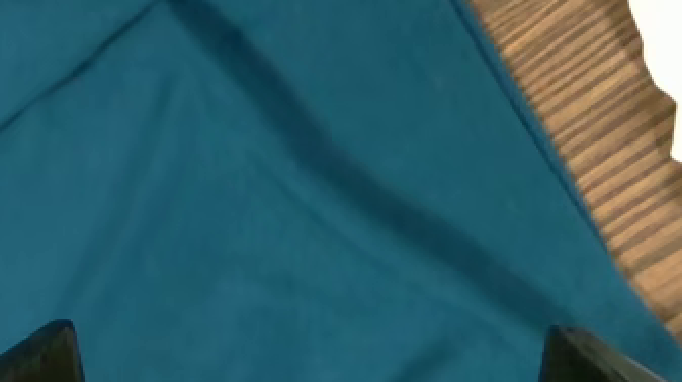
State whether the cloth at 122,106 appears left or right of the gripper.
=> The cloth at 122,106 lies to the gripper's left.
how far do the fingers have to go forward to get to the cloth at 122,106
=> The approach depth from the fingertips to the cloth at 122,106 is about 20.2 centimeters.
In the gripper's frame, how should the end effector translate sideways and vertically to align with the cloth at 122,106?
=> To line the gripper up with the cloth at 122,106 in its own frame, it should move 9.4 centimeters to the left and 5.0 centimeters down.
